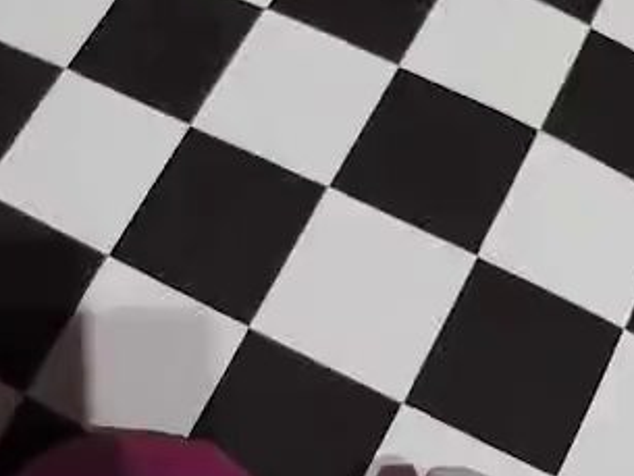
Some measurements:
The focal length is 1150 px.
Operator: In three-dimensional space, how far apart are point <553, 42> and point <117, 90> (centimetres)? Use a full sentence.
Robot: A straight line from point <553, 42> to point <117, 90> would be 6.0 cm long.
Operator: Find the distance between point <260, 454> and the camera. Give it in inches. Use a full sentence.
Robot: The range from the camera to point <260, 454> is 5.1 in.
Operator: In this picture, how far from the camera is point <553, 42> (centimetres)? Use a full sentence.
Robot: Point <553, 42> lies at roughly 15.3 cm from the camera.
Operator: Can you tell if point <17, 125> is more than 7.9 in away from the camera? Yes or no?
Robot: No
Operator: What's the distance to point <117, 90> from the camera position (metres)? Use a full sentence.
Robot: Point <117, 90> sits 0.150 m from the camera.
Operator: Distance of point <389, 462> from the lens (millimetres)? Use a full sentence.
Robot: From the lens, point <389, 462> is about 130 mm away.
